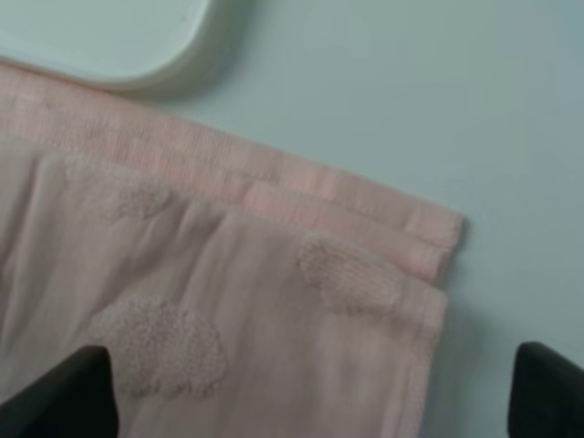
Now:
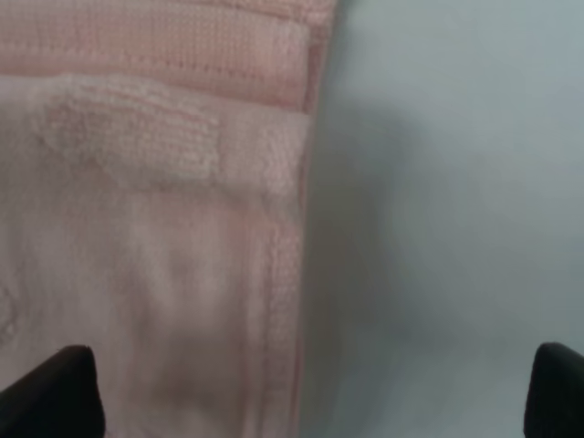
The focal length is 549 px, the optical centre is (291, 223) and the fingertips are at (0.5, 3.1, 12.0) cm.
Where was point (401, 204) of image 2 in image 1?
[484, 377]
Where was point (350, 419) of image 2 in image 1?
out of view
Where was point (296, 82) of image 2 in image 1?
[429, 278]
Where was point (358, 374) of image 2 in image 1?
out of view
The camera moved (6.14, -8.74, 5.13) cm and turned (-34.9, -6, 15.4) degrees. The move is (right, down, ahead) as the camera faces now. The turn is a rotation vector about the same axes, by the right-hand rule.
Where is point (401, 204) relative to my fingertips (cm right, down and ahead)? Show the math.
In image 1: (484, 377)
Lens distortion: small
Without the rotation = (484, 377) rotated by (34.9, 6, -15.4) degrees = (553, -39)
Disparity in y = -39 − 204 = -243 px
Pixels from centre = -39 − 223 = -262 px
Depth = (focal length × move down − pixels from centre × move ahead) ÷ disparity = (549 × (-8.74) − (-262) × 5.13) ÷ (-243) = (-4798.26 − (-1344.06)) ÷ (-243) = -3454.2 ÷ (-243) = 14.2 cm
Right of the camera = (x − centre x) × depth ÷ focal length = (401 − 291) × 14.2 ÷ 549 = 2.8 cm
Down from the camera = (y − centre y) × depth ÷ focal length = (204 − 223) × 14.2 ÷ 549 = -0.5 cm
Offset = (right, down, depth) − fingertips = (2.8, -0.5, 14.2) − (0.5, 3.1, 12.0) = (2.3, -3.6, 2.2) cm
Would closing now pinch that exact spot? no
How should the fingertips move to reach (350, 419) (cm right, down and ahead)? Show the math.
In image 1: out of view, so can't triangulate
Estimated depth ≈ 15.8 cm
Right of the camera = (x − centre x) × depth ÷ focal length = (350 − 291) × 15.8 ÷ 549 = 1.7 cm
Down from the camera = (y − centre y) × depth ÷ focal length = (419 − 223) × 15.8 ÷ 549 = 5.6 cm
Offset = (right, down, depth) − fingertips = (1.7, 5.6, 15.8) − (0.5, 3.1, 12.0) = (1.2, 2.5, 3.8) cm
Would closing now pinch that exact spot? no
